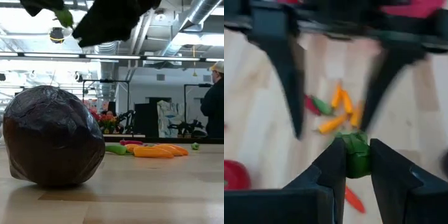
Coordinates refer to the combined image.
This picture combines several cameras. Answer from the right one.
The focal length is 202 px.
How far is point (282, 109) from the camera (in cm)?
38.0
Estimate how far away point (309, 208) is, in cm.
3.6
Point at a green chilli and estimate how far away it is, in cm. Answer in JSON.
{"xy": [355, 152], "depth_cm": 10.4}
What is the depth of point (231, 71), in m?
0.434
